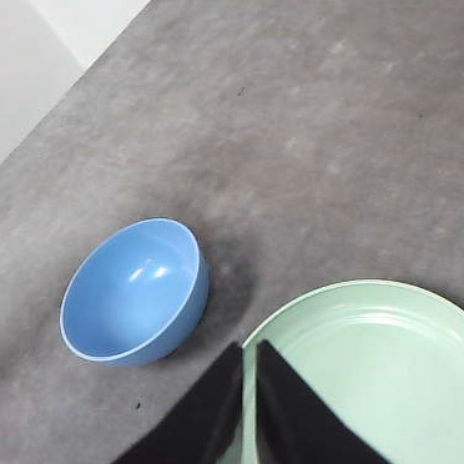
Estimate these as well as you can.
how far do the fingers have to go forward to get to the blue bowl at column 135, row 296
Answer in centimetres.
35.9 cm

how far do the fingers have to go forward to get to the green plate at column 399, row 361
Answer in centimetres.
22.0 cm

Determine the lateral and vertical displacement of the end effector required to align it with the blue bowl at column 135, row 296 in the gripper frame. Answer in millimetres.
left by 104 mm, down by 178 mm

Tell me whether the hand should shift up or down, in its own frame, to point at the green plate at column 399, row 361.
down

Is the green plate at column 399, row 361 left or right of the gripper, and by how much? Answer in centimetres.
right by 10.4 cm

